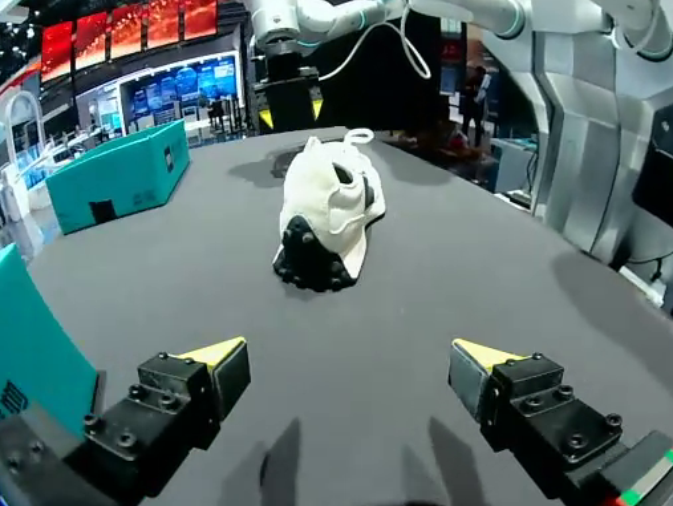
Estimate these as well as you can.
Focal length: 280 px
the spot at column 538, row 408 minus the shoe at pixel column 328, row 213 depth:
-18.5 cm.
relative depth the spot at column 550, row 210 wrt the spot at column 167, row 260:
26.5 cm.
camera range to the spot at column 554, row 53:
33.0 cm.
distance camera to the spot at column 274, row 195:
48.9 cm.
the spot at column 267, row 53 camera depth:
42.1 cm.
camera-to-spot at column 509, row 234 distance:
34.9 cm.
